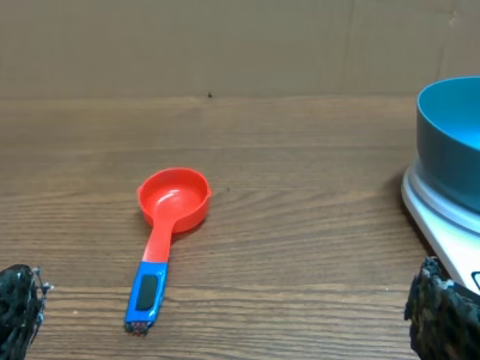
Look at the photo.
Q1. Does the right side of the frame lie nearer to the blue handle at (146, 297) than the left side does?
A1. no

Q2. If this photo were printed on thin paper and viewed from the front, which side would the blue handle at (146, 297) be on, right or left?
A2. left

